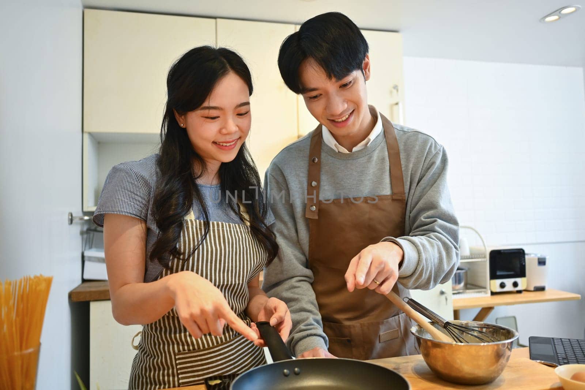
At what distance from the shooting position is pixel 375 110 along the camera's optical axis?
54.7 inches

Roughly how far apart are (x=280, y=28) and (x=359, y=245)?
1.92 m

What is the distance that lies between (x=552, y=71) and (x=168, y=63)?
3.02 meters

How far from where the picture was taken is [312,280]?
1294 mm

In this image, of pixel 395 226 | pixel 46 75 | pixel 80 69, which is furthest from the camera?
pixel 80 69

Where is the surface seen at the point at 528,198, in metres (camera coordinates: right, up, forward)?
(1.85, -0.03, 3.62)

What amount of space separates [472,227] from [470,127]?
902mm

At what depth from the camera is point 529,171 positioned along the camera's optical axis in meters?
3.64

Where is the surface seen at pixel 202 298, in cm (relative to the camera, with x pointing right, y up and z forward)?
(-15, -17, 74)

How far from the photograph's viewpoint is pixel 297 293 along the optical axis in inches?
48.1

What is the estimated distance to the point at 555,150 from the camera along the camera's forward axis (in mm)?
3695

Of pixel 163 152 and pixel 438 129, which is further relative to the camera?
pixel 438 129

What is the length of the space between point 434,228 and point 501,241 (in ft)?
8.91

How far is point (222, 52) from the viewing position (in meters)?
1.13

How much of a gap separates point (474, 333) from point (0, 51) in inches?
47.7

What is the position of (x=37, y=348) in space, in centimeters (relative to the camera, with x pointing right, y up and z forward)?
(-32, -19, 58)

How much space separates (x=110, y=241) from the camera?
1.00 meters

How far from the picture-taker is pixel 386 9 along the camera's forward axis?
8.75 ft

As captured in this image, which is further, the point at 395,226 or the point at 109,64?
the point at 109,64

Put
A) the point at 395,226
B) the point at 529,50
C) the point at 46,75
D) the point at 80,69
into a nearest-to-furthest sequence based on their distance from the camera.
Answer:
the point at 395,226 → the point at 46,75 → the point at 80,69 → the point at 529,50

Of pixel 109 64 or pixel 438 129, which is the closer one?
pixel 109 64

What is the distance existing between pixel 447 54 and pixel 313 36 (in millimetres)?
2553

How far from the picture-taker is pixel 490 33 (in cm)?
303
